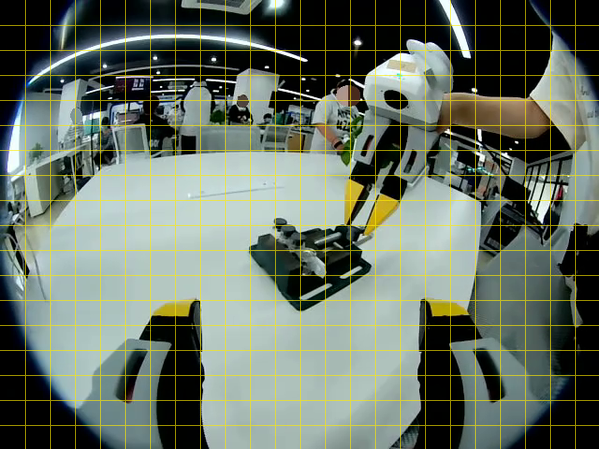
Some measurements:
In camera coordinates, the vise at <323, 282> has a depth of 10.4 inches.
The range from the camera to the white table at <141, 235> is 10.8 inches.
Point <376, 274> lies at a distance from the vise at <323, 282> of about 4.0 inches.
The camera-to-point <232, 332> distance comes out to 6.8 inches.
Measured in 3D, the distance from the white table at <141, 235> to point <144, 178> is 17.4 inches.
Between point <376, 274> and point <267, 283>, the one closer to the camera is point <267, 283>.
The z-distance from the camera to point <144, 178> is 21.6 inches.
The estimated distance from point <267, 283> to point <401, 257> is 10.4 inches.
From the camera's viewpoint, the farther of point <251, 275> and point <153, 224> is point <153, 224>.
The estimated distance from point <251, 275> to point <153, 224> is 9.7 inches.
